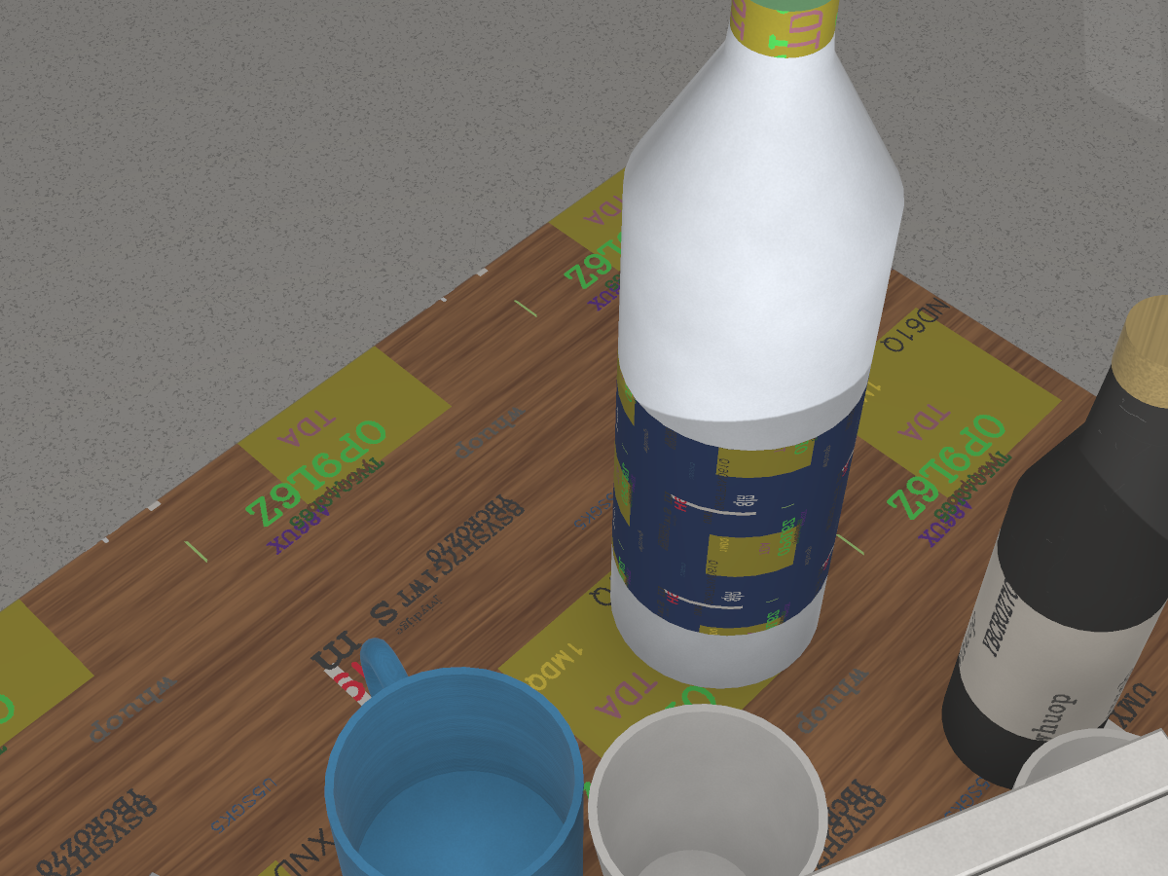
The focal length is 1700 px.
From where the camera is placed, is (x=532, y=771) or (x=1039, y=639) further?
(x=532, y=771)

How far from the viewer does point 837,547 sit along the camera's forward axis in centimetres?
73.2

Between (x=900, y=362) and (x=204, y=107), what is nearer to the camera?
(x=900, y=362)

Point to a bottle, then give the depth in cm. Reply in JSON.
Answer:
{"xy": [745, 346], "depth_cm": 52.8}

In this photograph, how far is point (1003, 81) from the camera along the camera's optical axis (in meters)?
1.908

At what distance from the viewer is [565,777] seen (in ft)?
2.003

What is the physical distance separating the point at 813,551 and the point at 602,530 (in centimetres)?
13.0

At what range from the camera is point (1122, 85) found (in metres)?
1.905

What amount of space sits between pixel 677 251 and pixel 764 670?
232 millimetres

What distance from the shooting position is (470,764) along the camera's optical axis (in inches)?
25.83

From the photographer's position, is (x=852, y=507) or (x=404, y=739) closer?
(x=404, y=739)

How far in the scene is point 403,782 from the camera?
650mm

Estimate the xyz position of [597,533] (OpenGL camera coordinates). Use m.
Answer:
(0.006, -0.041, -0.736)

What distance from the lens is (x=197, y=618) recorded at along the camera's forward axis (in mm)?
708

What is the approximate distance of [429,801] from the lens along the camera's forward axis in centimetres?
65.2

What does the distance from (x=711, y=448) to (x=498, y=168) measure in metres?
1.285

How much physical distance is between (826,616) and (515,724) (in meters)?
0.157

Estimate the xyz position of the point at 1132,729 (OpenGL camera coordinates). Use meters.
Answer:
(0.218, -0.116, -0.677)
